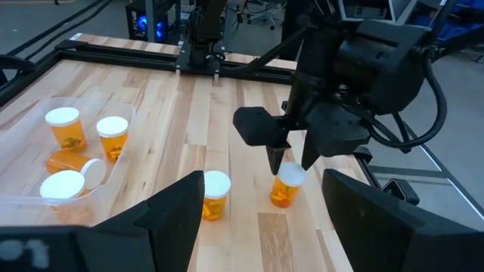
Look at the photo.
Counting sideways only, which of the white cap at [217, 182] or the white-capped translucent orange pill bottle at [291, 177] sits farther from the right side of the frame? Answer: the white cap
If the picture were rotated 90 degrees to the right, would the white cap at [217, 182] sit above or below the white-capped translucent orange pill bottle at [291, 177]? Answer: above
